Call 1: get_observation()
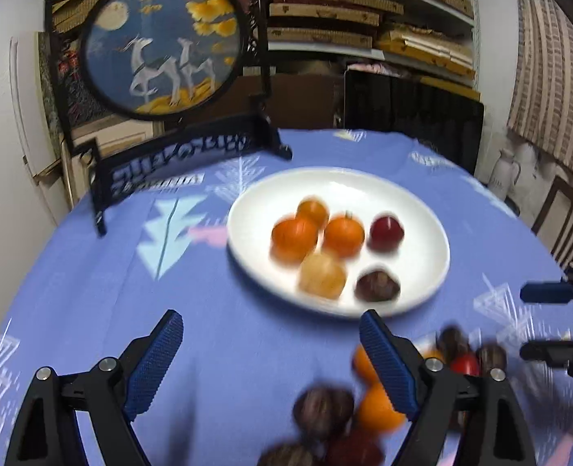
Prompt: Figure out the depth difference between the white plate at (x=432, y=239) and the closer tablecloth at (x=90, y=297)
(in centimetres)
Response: 5.3 centimetres

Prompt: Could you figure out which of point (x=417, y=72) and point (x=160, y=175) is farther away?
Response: point (x=417, y=72)

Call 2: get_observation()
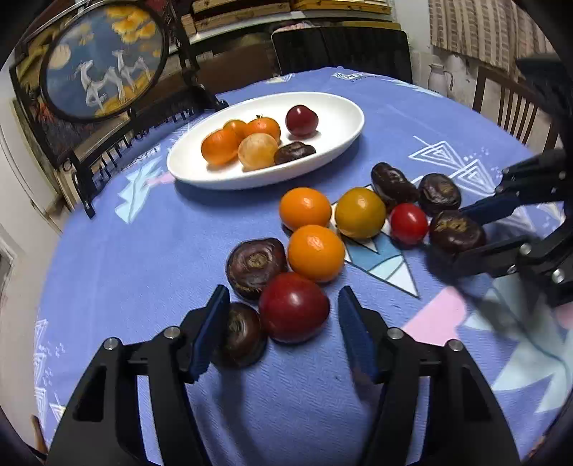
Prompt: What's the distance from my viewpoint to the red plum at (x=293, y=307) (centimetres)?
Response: 10.2 centimetres

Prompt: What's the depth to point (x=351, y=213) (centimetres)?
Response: 13.9 centimetres

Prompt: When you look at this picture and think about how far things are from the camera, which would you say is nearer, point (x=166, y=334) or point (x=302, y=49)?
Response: point (x=166, y=334)

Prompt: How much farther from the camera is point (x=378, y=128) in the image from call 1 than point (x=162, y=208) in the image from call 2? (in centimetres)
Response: 88.6 centimetres

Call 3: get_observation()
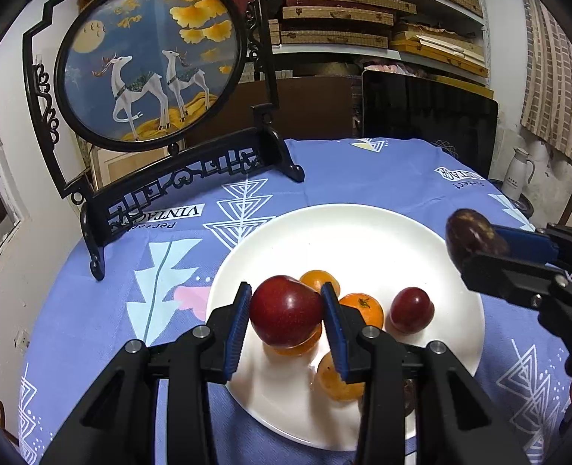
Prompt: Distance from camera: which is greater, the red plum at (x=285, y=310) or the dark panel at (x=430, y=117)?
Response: the dark panel

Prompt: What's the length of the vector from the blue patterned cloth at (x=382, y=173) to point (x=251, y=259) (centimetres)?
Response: 30.8 centimetres

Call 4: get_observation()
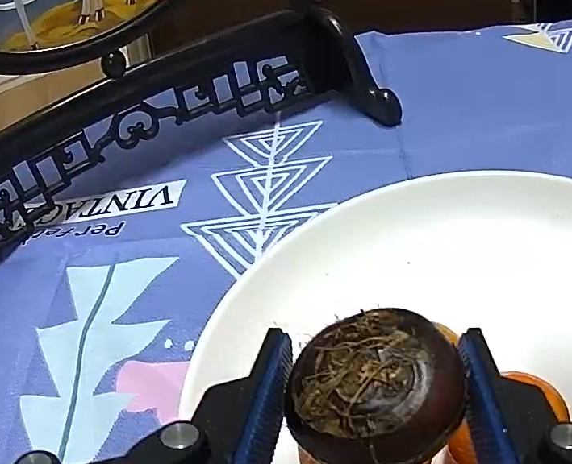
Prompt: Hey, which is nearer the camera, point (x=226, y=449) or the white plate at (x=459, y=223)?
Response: point (x=226, y=449)

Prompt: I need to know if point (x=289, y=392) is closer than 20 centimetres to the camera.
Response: yes

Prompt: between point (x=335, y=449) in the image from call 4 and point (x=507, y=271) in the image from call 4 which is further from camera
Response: point (x=507, y=271) in the image from call 4

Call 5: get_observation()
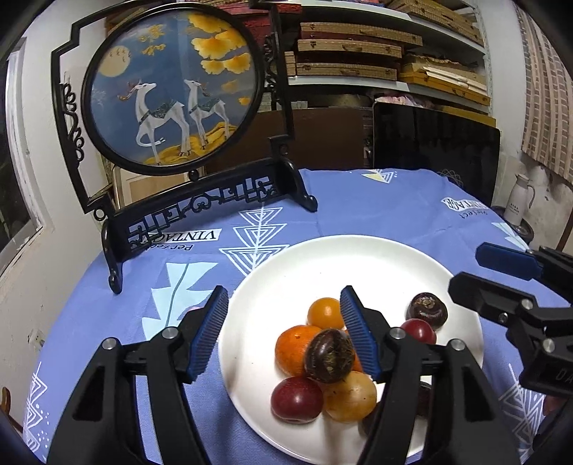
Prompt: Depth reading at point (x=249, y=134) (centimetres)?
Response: 101.1 centimetres

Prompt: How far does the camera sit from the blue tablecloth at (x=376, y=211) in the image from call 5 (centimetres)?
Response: 38.2 centimetres

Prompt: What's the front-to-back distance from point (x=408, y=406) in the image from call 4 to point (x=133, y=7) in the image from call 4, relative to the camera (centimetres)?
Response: 22.8 centimetres

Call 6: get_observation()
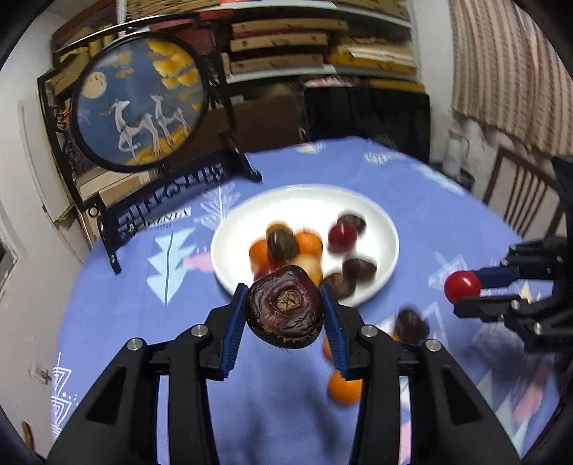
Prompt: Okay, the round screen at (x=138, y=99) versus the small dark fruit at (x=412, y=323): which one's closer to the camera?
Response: the small dark fruit

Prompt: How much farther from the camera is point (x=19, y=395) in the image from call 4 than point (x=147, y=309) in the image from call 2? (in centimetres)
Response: 10.1 centimetres

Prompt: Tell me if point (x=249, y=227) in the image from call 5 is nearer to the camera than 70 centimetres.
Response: yes

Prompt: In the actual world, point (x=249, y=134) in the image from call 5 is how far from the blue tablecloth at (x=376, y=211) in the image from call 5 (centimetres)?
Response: 85.3 centimetres

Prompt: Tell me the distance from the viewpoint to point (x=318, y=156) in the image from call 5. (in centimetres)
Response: 105.0 centimetres

